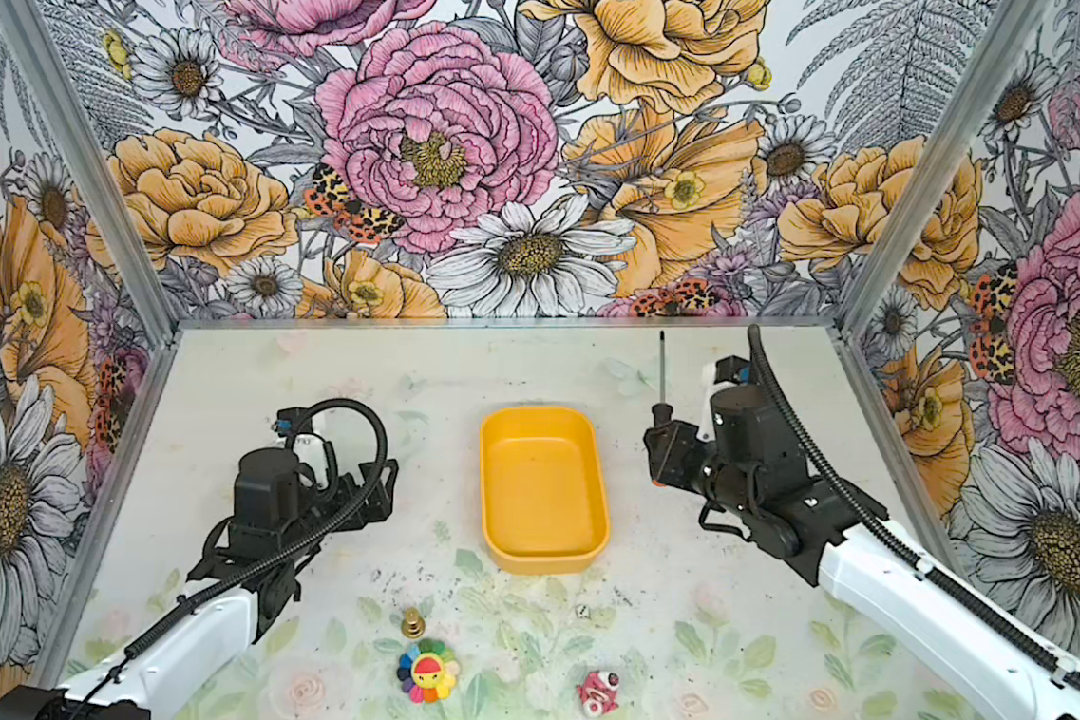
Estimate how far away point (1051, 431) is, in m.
0.850
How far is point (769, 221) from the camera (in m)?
1.131
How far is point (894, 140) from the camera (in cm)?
102.4
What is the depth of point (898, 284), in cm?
115.5
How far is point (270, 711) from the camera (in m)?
0.838
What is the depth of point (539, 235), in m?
1.148
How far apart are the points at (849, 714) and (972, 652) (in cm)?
43.8
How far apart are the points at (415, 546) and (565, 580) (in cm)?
20.5
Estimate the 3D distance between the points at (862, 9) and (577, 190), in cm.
41.4
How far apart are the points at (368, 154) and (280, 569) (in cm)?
62.1
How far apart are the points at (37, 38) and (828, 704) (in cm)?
124.0
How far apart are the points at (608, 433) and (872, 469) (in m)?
0.386
